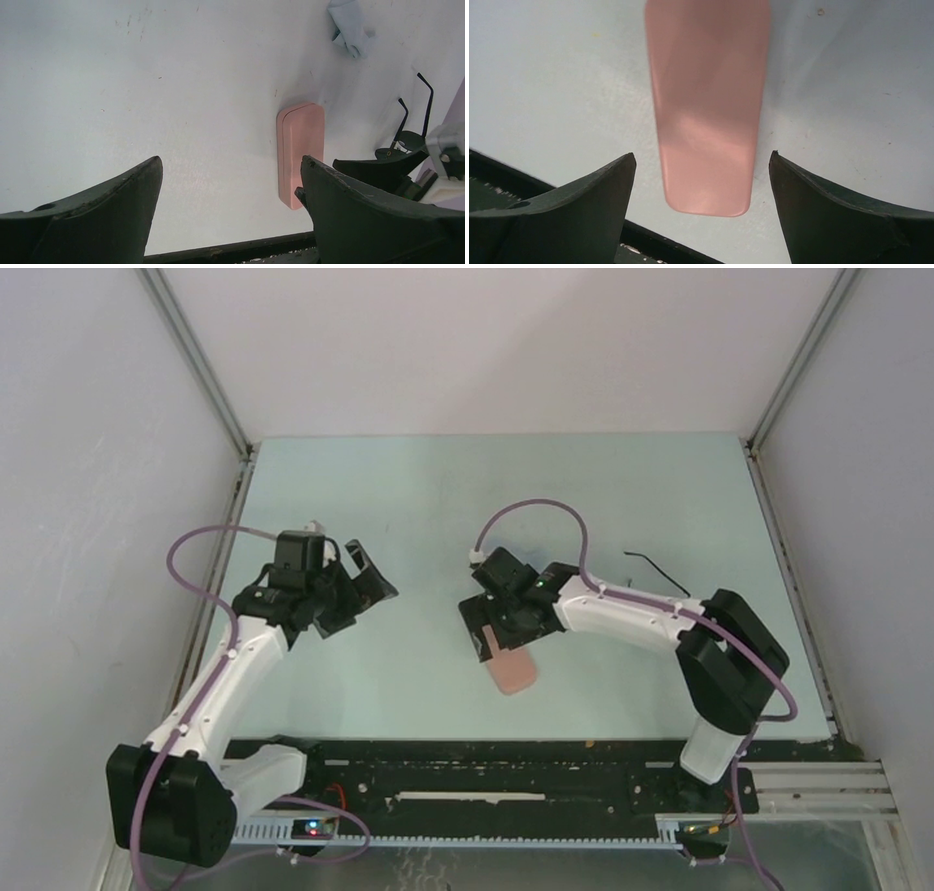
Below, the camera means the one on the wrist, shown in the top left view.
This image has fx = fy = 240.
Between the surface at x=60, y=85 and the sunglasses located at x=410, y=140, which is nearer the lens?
The surface at x=60, y=85
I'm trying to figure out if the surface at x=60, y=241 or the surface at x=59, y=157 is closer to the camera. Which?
The surface at x=60, y=241
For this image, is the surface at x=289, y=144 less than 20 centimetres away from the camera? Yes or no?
No
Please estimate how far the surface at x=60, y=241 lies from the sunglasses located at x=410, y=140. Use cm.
Approximately 62 centimetres
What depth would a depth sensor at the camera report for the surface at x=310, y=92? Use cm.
Approximately 35 centimetres
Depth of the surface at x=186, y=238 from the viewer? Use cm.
Approximately 32 centimetres
